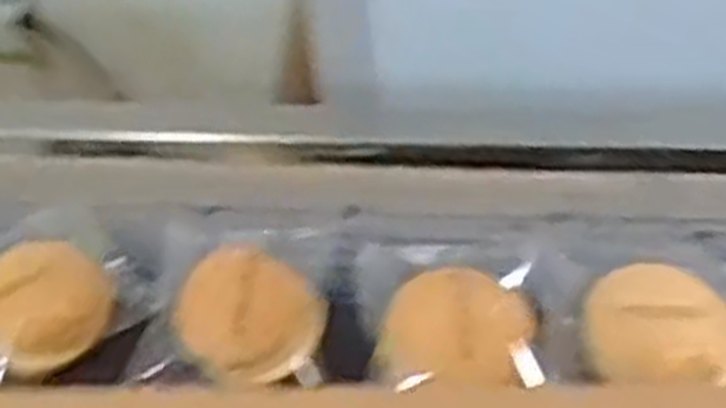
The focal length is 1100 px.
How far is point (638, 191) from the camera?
2.745 feet

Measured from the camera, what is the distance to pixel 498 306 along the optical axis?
2.389ft

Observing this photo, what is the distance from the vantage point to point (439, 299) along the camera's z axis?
2.414 ft

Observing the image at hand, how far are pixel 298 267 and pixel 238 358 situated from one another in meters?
0.088

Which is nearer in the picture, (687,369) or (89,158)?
(687,369)

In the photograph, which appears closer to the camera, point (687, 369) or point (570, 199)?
point (687, 369)

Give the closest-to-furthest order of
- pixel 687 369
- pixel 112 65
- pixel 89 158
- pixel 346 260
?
pixel 687 369
pixel 346 260
pixel 89 158
pixel 112 65

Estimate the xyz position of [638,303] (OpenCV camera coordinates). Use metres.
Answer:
(0.178, 0.065, 0.719)

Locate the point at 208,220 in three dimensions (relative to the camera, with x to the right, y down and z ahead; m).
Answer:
(-0.119, 0.013, 0.838)

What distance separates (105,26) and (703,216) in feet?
4.775

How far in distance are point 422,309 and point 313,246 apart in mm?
121

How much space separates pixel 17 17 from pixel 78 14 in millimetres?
154

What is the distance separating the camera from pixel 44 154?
917 mm

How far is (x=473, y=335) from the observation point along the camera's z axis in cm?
72.8

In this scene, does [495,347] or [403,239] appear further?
[403,239]

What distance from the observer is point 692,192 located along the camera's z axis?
82.7cm

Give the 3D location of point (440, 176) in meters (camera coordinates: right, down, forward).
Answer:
(0.061, -0.022, 0.872)

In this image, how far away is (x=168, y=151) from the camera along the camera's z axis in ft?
2.989

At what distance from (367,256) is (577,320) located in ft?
0.538

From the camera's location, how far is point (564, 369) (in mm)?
713

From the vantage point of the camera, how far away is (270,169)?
0.906m

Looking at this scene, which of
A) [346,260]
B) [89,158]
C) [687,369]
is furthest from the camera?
[89,158]

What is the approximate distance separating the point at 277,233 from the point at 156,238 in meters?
0.091
